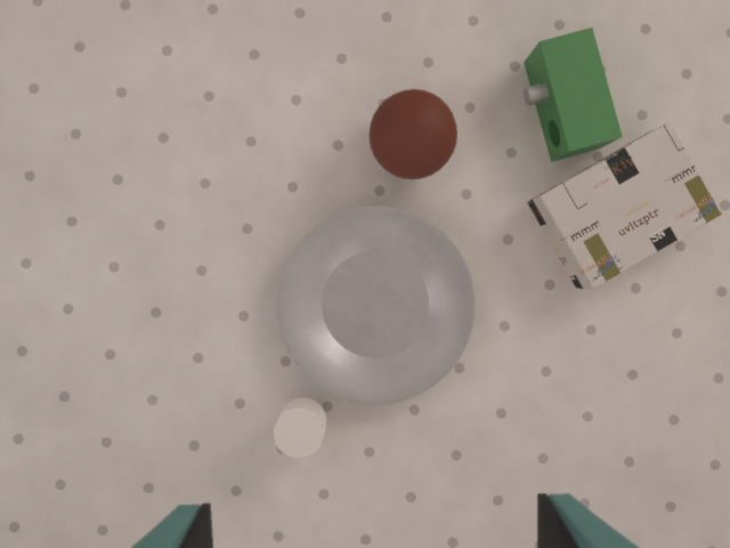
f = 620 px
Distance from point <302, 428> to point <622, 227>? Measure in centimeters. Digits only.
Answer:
26
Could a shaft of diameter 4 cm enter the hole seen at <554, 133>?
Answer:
no
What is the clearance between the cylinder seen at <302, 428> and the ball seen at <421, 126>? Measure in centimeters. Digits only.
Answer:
17
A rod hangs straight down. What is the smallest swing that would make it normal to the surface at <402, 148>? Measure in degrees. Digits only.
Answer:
36
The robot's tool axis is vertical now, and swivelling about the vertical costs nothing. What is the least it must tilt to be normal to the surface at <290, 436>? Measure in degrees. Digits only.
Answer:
0
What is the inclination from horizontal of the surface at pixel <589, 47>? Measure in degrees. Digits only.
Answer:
0
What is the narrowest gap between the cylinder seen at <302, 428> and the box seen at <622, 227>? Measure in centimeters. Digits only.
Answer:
21
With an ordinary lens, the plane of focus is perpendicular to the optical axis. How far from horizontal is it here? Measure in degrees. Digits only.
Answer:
1
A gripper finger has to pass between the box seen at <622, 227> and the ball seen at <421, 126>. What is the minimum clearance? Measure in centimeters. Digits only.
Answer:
7
